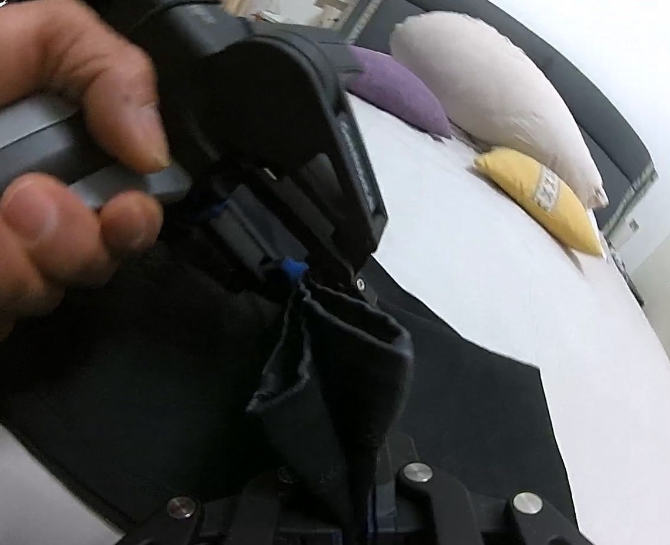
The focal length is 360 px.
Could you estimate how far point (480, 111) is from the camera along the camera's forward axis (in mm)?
1123

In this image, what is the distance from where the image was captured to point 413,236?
1.404ft

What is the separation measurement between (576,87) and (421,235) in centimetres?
177.7

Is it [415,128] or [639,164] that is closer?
[415,128]

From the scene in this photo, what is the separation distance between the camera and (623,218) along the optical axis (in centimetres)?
172.0

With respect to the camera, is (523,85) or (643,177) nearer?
(523,85)

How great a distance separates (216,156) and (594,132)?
84.27 inches

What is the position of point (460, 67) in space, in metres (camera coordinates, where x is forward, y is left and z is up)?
(1.097, -0.438, 0.750)

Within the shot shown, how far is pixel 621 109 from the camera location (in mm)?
1426

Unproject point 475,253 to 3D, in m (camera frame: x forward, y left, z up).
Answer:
(0.486, -0.199, 0.029)

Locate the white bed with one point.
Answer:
(553, 313)

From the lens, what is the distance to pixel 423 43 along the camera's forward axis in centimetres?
111.7

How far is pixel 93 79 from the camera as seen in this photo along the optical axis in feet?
0.237

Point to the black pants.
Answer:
(126, 401)

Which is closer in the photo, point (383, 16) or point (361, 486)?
point (361, 486)

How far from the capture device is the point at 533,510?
5.5 cm

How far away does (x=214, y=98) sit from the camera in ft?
0.307

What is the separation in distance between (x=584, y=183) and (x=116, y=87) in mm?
1402

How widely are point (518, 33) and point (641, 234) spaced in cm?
158.9
